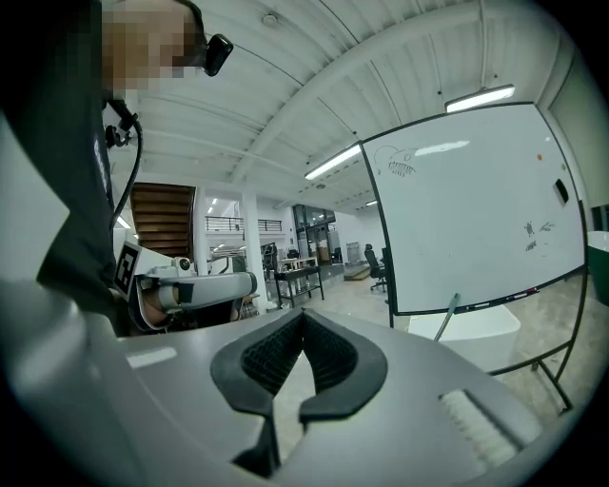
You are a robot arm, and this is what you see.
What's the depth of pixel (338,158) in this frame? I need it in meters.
Looks like 2.04 m.
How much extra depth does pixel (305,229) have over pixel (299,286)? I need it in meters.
About 2.28 m further away.
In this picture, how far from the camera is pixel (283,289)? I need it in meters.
3.04 m, roughly.
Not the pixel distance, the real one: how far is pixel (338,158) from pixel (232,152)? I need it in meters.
roughly 1.66 m
